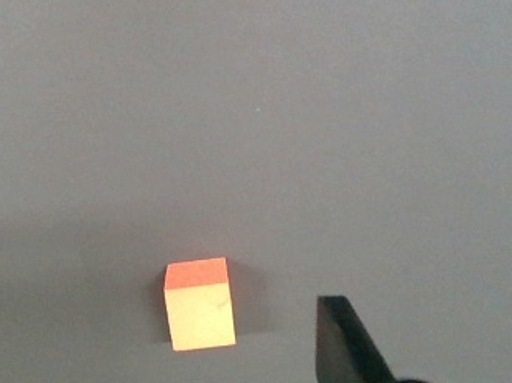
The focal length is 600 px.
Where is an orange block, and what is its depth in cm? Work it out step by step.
Position in the image: (196, 285)
Edge pixels: (193, 262), (204, 347)
Apparent span = √((204 - 193)² + (347 - 262)²) = 86 px
Actual span ≈ 8.0 cm
Depth = focal length · actual span / apparent span = 600 · 8.0 / 86 = 55.8 cm
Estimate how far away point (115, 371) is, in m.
0.64
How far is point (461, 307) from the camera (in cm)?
60.9
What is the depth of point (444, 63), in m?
0.57
